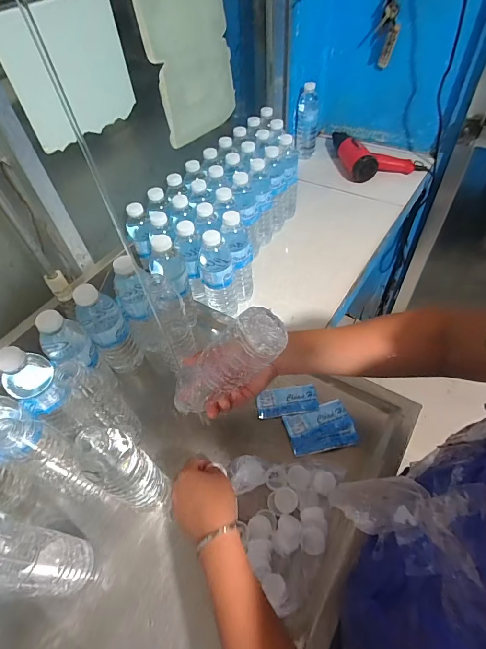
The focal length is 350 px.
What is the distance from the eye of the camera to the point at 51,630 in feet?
1.37

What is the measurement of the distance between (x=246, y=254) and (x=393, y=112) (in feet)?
2.60

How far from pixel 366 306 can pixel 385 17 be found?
107.5 centimetres

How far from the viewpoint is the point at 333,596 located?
423 millimetres

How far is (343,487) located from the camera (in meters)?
0.29

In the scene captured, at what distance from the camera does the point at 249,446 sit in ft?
1.78

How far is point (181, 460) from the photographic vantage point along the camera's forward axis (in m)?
0.53

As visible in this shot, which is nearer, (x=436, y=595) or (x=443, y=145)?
(x=436, y=595)

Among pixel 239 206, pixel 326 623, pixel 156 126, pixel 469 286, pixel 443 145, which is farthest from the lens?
pixel 469 286

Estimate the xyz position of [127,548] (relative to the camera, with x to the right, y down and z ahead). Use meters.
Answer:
(-0.159, 0.309, 0.475)

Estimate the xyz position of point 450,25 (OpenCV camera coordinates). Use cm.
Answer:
(51.6, -74.0, 87.5)

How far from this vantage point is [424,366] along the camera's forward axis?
424mm

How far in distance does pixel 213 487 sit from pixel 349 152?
1.02m

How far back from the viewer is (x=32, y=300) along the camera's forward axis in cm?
65.5

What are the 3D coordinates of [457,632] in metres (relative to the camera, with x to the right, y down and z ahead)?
(0.130, 0.187, 0.210)

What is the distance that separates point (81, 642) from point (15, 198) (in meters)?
0.63

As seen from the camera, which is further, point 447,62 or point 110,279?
point 447,62

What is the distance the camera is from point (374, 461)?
0.53 m

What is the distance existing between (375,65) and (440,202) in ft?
1.55

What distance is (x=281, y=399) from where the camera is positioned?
1.894 feet

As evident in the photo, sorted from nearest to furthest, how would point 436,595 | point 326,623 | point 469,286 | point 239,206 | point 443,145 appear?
1. point 436,595
2. point 326,623
3. point 239,206
4. point 443,145
5. point 469,286

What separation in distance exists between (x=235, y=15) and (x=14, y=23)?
74.6cm
